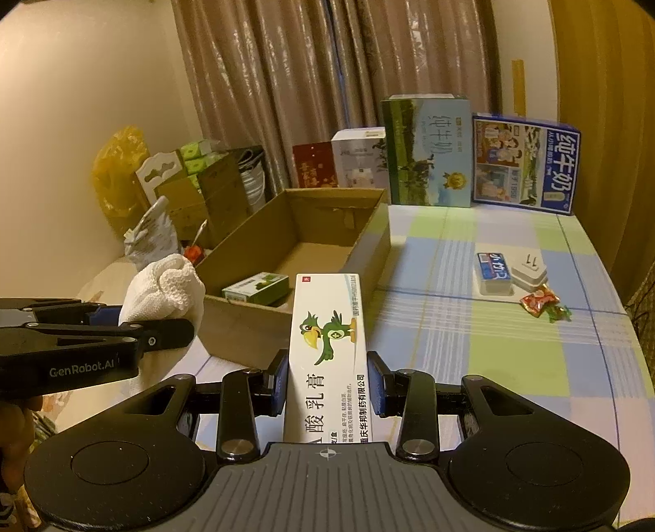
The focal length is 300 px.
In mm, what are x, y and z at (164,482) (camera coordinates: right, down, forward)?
(-30, 39, 40)

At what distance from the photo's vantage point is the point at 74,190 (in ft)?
3.884

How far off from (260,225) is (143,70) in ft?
5.910

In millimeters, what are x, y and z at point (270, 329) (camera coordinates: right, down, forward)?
(-64, 71, 335)

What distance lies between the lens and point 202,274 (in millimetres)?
430

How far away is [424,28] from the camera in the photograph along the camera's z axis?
1.124 m

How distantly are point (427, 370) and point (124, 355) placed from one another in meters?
0.348

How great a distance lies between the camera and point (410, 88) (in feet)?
4.466

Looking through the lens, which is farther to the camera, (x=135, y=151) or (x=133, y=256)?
(x=135, y=151)

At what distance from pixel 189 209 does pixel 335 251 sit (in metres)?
0.925

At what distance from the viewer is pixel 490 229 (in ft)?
2.034

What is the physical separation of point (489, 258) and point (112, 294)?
1.500 meters

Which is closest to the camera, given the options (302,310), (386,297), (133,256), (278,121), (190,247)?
(302,310)

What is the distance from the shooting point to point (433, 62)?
4.030 ft

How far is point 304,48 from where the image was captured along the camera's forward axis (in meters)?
1.378

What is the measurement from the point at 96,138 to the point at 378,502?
1.925 m

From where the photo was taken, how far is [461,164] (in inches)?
25.70

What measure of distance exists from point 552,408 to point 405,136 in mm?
615

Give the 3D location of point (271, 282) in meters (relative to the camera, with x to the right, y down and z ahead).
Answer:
(-0.092, 0.027, 0.502)

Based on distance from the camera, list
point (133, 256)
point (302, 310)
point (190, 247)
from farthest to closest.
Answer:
1. point (190, 247)
2. point (133, 256)
3. point (302, 310)

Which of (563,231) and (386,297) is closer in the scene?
(386,297)

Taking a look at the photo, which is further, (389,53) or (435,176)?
(389,53)

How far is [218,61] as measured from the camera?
155.9cm
